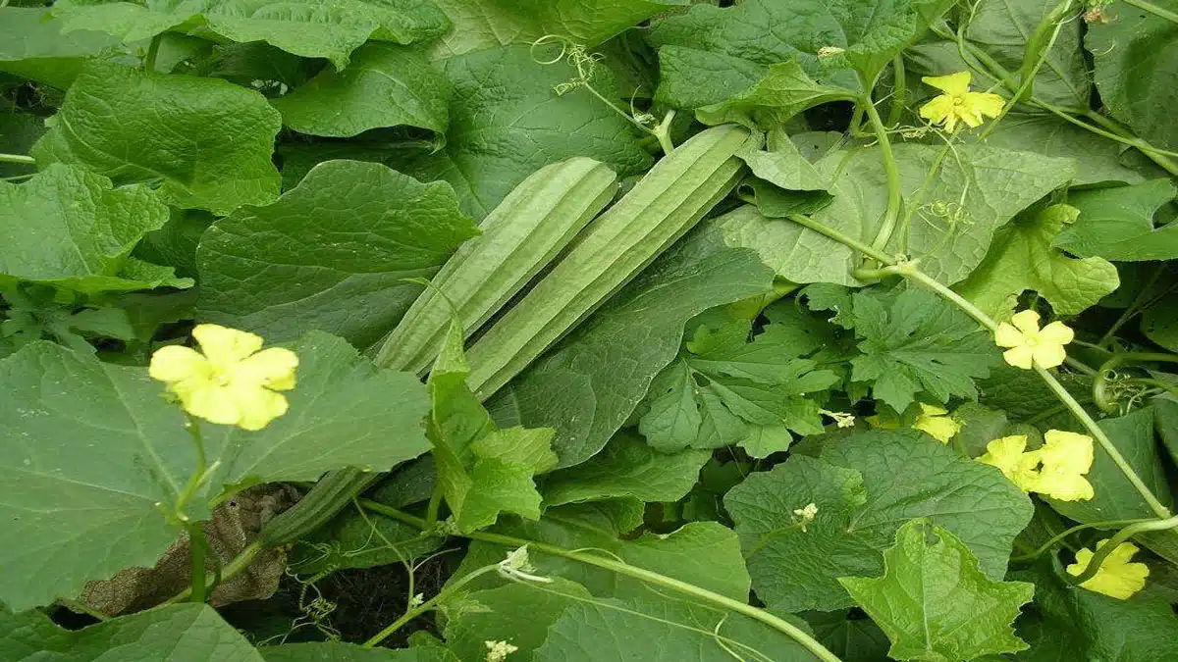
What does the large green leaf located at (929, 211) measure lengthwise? The true length of the large green leaf located at (929, 211), not its pixel size, is 9.5 in.
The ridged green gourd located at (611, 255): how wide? A gripper closing on the ridged green gourd located at (611, 255) needs an opening of about 1.7 in.
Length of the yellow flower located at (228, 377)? Lengthwise, the yellow flower located at (228, 377) comes in at around 2.6 in.
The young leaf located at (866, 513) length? Measured along its longest side, the young leaf located at (866, 513) is about 6.9 in.
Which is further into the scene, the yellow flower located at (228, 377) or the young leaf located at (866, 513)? Depth comparison of the yellow flower located at (228, 377) and the young leaf located at (866, 513): the farther is the young leaf.
